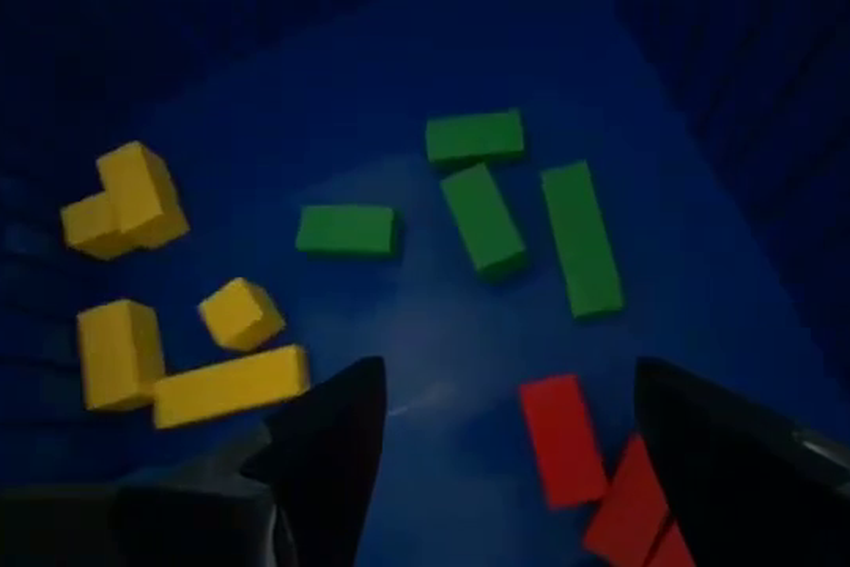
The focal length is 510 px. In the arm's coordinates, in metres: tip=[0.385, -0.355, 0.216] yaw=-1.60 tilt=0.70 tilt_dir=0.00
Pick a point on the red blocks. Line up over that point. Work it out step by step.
Red blocks: pixel (561, 438)
Going straight down, the gripper lands at: (488, 429)
Error right in the image ≈ 0.036 m
Error up in the image ≈ -0.006 m
Image right, in the arm's axes = (cos(yaw), sin(yaw)) = (cos(-1.60), sin(-1.60)) = (-0.029, -1.000)
Image up, in the arm's axes = (-sin(yaw), cos(yaw)) = (1.000, -0.029)
Move = error right × image right + error up × image up = 0.036 × (-0.029, -1.000) + (-0.006) × (1.000, -0.029) = (-0.007, -0.036) m
New position = tip + move = (0.385, -0.355) + (-0.007, -0.036) = (0.378, -0.391) m
Length of the move = √((-0.007)² + (-0.036)²) = 0.037 m
Lined up already (within 0.02 m)? 0.037 ≥ 0.02, so no
